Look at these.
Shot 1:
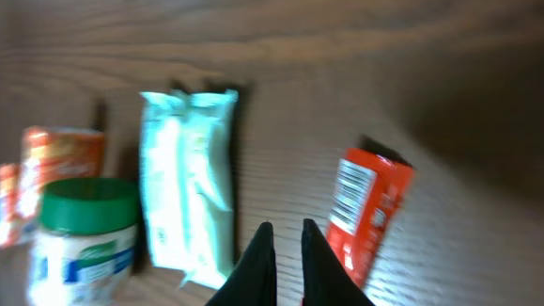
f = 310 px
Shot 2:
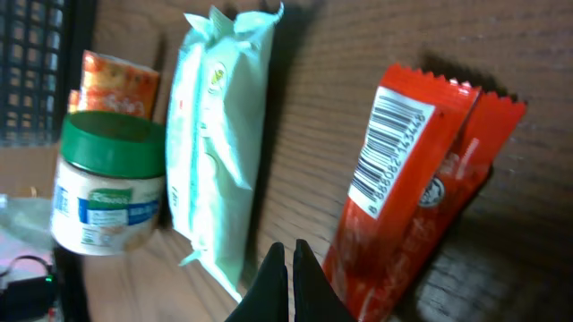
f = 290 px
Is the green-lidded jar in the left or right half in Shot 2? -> left
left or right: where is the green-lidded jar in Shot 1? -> left
